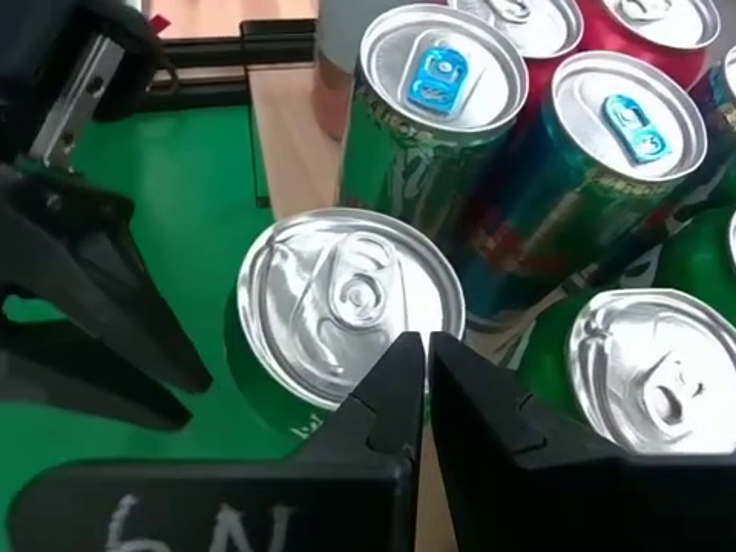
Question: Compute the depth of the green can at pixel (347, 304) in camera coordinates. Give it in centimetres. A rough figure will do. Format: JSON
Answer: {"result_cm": 12}

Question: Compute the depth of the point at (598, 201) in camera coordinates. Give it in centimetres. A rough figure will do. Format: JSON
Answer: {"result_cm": 14}

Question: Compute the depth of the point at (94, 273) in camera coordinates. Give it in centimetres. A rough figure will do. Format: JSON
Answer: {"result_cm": 15}

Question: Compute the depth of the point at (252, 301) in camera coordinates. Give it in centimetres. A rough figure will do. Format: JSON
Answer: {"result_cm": 12}

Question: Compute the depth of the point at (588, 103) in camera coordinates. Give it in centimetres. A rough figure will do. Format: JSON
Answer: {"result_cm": 15}

